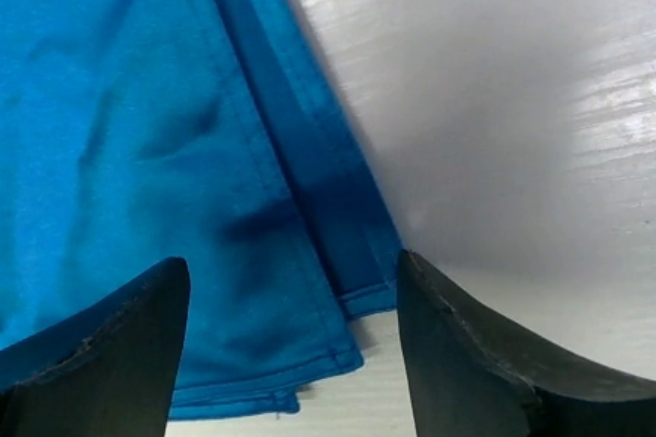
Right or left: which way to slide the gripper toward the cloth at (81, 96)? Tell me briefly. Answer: Should be left.
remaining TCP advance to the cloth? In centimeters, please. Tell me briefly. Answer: 4.9 centimetres more.
